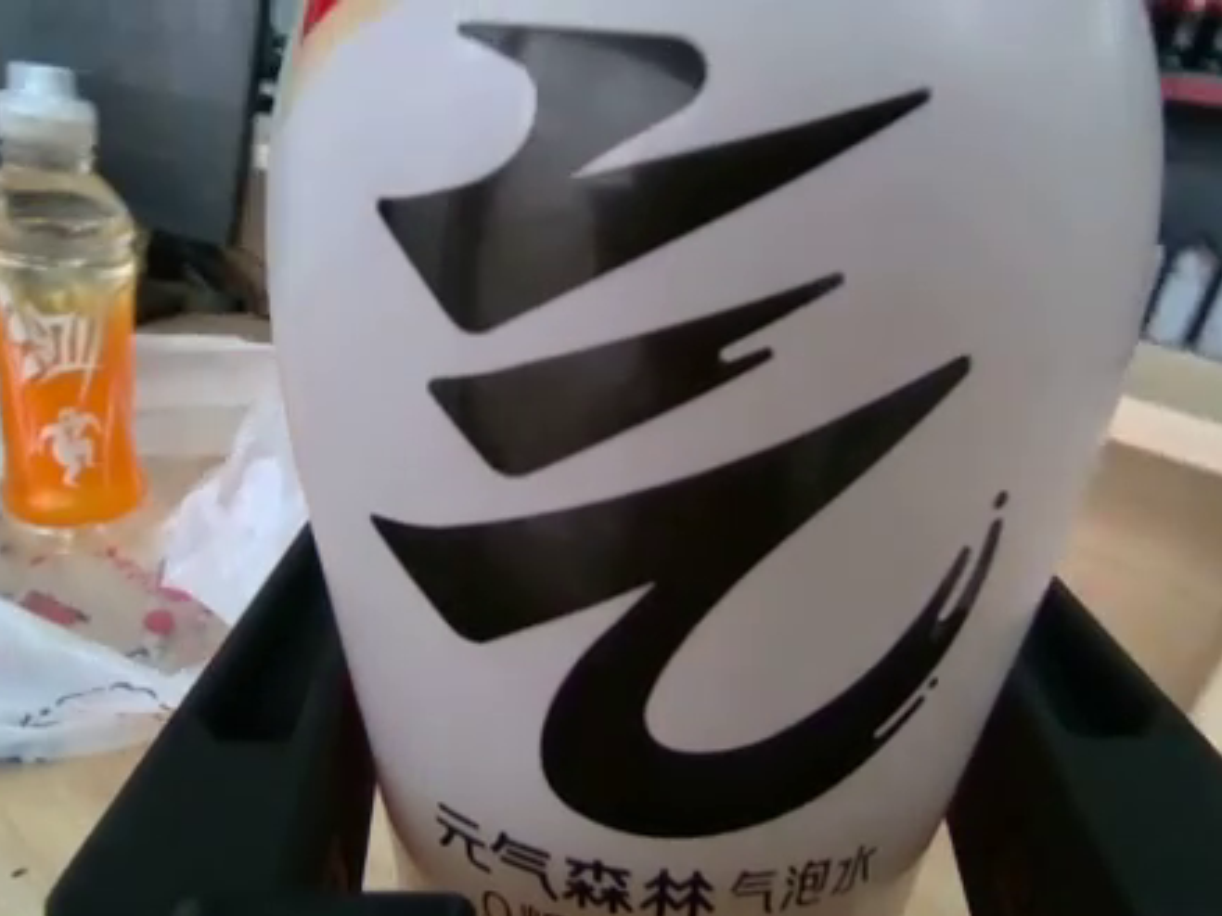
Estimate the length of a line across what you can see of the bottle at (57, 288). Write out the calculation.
Real size ~ 21.1 cm
Endpoints: (37, 66), (79, 526)
Apparent size = sqrt((79 - 37)**2 + (526 - 66)**2) = 462 px
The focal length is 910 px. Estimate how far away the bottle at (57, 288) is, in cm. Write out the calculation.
Distance = focal length * real size / apparent size = 910 * 21.1 / 462 = 41.6 cm
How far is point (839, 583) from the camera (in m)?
0.065
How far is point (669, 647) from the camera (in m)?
0.066
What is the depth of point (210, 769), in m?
0.076
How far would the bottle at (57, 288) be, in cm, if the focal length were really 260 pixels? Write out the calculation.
Distance = focal length * real size / apparent size = 260 * 21.1 / 462 = 11.9 cm
